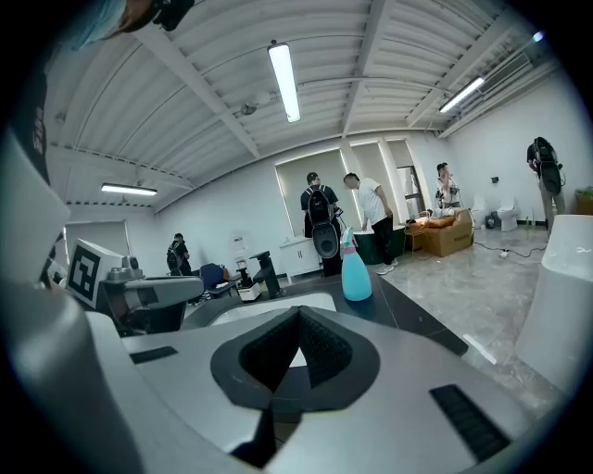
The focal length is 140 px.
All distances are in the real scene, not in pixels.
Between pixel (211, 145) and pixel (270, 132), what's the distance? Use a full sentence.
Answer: In the real scene, pixel (211, 145) and pixel (270, 132) are separated by 1.15 metres, point to point.
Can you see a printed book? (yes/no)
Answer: No
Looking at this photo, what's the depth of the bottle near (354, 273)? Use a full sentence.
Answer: The bottle near (354, 273) is at a depth of 0.37 metres.
